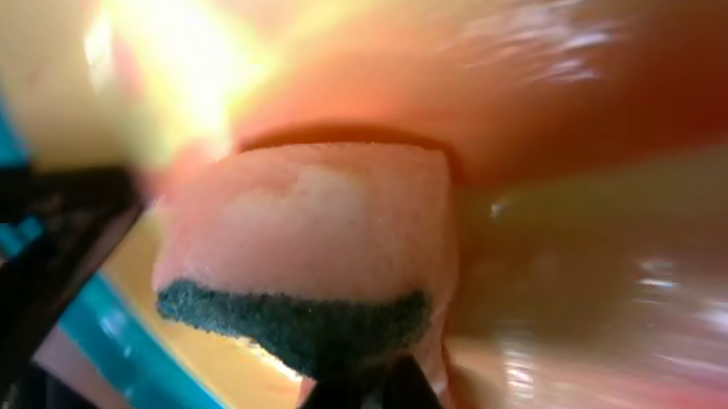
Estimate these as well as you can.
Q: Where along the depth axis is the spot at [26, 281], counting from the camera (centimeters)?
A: 9.3 cm
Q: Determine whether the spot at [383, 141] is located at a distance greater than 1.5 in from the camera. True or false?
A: True
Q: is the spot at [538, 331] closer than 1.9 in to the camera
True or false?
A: False
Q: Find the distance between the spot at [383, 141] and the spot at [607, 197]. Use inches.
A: 1.6 in
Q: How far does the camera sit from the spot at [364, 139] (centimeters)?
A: 8.0 cm
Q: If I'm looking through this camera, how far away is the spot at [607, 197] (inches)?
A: 2.5 in
